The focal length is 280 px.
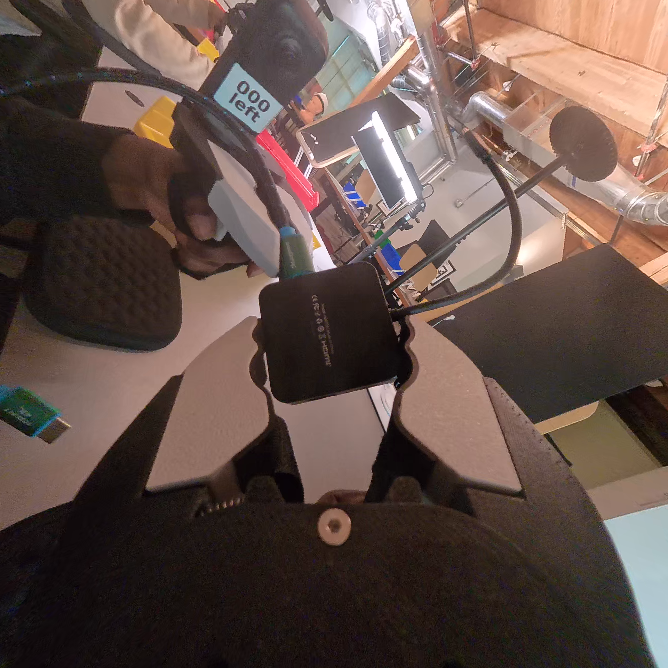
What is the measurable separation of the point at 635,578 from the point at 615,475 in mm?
2186

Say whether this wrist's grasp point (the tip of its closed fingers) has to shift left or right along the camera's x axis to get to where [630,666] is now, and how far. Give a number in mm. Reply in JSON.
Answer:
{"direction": "right", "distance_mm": 41}

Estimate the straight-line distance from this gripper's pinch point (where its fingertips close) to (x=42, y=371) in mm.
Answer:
232

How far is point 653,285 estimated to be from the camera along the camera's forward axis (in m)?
0.55

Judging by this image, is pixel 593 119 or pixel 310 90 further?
pixel 310 90

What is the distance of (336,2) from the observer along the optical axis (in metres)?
4.79

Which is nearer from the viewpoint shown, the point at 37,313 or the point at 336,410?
the point at 37,313

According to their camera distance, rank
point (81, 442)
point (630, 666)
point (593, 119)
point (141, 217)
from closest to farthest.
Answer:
point (630, 666), point (81, 442), point (141, 217), point (593, 119)

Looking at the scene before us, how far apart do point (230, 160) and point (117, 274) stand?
0.661 feet

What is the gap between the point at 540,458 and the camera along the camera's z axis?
0.07 meters

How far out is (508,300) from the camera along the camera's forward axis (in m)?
0.63

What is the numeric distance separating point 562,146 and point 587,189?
2031 millimetres

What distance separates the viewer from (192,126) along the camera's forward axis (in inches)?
6.20

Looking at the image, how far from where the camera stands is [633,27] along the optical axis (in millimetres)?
2440

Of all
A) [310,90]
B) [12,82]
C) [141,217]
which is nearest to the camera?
[141,217]

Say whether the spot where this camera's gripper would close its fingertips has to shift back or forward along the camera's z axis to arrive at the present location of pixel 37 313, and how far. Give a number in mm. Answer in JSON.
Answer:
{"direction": "forward", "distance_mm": 78}

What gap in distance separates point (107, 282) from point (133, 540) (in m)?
0.30

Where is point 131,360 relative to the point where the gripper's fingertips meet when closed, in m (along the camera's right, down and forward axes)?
(-0.193, 0.033, 0.123)

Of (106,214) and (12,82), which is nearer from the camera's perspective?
(106,214)

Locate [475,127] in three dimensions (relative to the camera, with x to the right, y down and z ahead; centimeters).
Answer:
(227.8, -333.2, 451.5)

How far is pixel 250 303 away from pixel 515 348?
53.5 centimetres

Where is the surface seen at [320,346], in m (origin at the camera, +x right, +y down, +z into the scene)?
(-0.006, 0.006, 0.127)

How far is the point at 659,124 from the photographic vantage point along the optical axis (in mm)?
2393

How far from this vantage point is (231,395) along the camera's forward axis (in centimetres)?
8.2

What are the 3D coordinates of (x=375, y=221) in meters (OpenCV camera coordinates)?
(0.583, -1.585, 3.960)

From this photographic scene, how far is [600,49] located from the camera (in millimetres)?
2807

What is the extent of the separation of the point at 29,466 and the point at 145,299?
0.17 m
